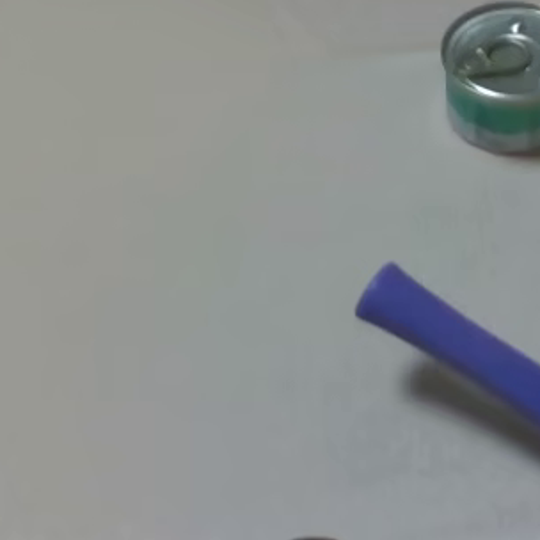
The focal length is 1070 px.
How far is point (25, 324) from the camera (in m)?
0.44
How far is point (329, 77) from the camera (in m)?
0.52
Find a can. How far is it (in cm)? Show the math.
Pixel: (514, 55)
Edge pixels: (514, 2), (514, 151)
Size in pixels = 151 - 2 = 149 px
Real size ~ 7.1 cm
Depth = focal length * real size / size in pixels = 1070 * 7.1 / 149 = 51.0 cm
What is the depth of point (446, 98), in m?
0.49
